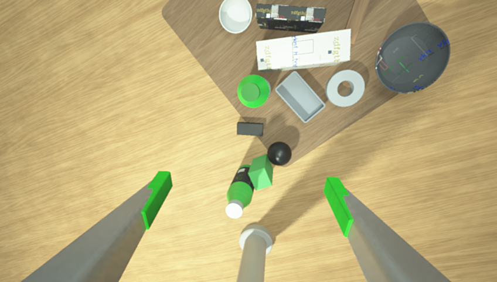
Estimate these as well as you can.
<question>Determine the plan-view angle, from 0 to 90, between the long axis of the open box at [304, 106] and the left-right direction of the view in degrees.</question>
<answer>46 degrees.</answer>
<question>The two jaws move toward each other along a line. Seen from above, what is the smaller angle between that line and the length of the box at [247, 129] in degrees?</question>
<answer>0 degrees.</answer>
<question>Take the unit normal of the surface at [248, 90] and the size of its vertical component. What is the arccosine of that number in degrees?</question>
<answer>0 degrees.</answer>
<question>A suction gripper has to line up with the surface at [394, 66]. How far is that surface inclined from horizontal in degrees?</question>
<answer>0 degrees.</answer>
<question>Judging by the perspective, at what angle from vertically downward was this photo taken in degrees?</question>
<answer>18 degrees.</answer>
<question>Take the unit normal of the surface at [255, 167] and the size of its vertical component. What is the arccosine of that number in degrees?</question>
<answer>90 degrees.</answer>
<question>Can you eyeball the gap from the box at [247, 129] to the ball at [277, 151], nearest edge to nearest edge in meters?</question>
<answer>0.03 m.</answer>
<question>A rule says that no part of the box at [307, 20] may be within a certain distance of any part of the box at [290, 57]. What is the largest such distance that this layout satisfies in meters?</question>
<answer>0.02 m.</answer>
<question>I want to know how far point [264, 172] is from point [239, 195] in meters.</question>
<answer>0.07 m.</answer>
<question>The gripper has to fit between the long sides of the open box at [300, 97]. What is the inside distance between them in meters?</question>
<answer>0.05 m.</answer>
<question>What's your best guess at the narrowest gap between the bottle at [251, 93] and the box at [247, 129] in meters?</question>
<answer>0.04 m.</answer>
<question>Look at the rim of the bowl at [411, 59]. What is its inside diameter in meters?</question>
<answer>0.12 m.</answer>
